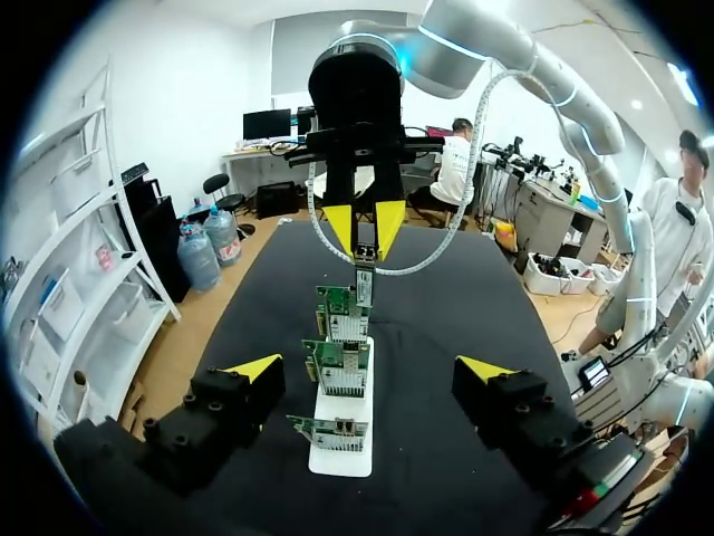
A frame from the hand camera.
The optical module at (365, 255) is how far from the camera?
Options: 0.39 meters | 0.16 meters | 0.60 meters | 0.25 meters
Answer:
0.16 meters
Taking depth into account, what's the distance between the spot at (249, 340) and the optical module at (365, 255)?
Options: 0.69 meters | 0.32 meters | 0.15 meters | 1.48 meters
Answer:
0.32 meters
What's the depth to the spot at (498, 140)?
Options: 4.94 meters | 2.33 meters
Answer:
2.33 meters
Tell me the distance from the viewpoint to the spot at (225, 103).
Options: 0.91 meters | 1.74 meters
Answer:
1.74 meters
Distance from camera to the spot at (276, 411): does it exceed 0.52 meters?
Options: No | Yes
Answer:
No
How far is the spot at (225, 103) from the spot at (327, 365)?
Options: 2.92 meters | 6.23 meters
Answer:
2.92 meters
